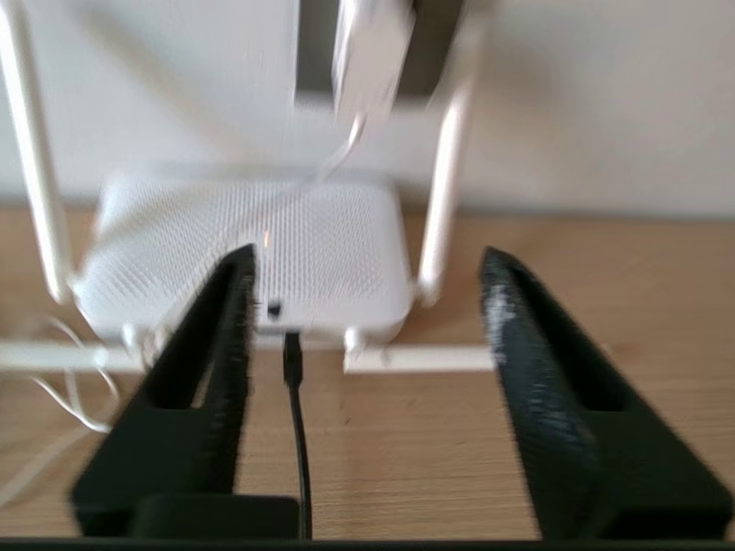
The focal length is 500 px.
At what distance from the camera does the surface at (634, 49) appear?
31.1 centimeters

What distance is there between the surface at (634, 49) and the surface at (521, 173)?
10.4 centimeters

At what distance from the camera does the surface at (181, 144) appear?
31.8 centimeters

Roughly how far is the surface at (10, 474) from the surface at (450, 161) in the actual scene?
30.1 centimeters

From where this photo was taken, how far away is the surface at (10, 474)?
25.8 centimeters

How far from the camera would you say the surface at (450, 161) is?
28.7 centimeters

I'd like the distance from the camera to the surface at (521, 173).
38.5 centimeters

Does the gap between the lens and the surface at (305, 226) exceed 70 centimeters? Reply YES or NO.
NO

